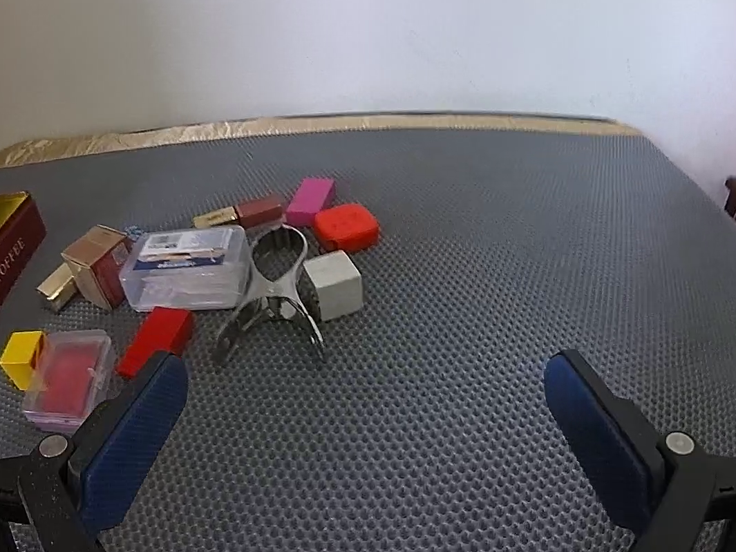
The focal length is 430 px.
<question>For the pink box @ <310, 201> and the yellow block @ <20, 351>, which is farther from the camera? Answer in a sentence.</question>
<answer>Between the pink box @ <310, 201> and the yellow block @ <20, 351>, the object deeper in the scene is the pink box.</answer>
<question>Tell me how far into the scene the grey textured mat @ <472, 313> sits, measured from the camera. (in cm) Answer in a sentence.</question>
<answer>The range from the camera to the grey textured mat @ <472, 313> is 31.2cm.</answer>
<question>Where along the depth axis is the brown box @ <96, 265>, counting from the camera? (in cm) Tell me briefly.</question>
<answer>Measured from the camera, the brown box @ <96, 265> is 27.9cm away.</answer>
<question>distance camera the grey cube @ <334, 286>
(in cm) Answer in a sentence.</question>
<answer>The camera sees the grey cube @ <334, 286> at a depth of 28.7cm.</answer>
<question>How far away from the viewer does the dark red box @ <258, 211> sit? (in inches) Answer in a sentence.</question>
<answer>The dark red box @ <258, 211> lies at roughly 14.8in from the camera.</answer>
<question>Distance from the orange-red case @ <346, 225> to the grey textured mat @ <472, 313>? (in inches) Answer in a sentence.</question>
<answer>Going straight from the grey textured mat @ <472, 313> to the orange-red case @ <346, 225> covers 5.0in.</answer>
